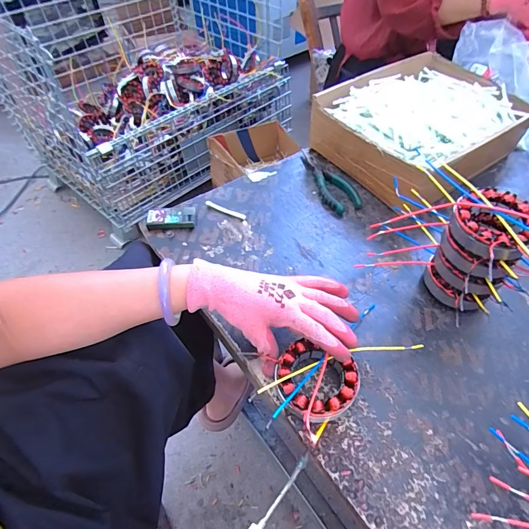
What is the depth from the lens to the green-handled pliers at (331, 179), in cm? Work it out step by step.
Edges: (302, 151), (360, 209)
Physical size parallel to the image plane ≈ 13.5 cm
Apparent size = √((360 − 302)² + (209 − 151)²) = 82 px
Focal length ≈ 360 px
Depth = focal length × physical size / apparent size = 360 × 13.5 / 82 = 59.3 cm
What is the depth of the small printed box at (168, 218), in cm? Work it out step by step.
Edges: (145, 219), (195, 217)
Physical size parallel to the image plane ≈ 7.3 cm
Apparent size = √((195 − 145)² + (219 − 217)²) = 50 px
Depth = focal length × physical size / apparent size = 360 × 7.3 / 50 = 52.6 cm
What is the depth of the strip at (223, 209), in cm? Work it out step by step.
Edges: (205, 203), (246, 219)
Physical size parallel to the image plane ≈ 6.7 cm
Apparent size = √((246 − 205)² + (219 − 203)²) = 44 px
Depth = focal length × physical size / apparent size = 360 × 6.7 / 44 = 54.8 cm
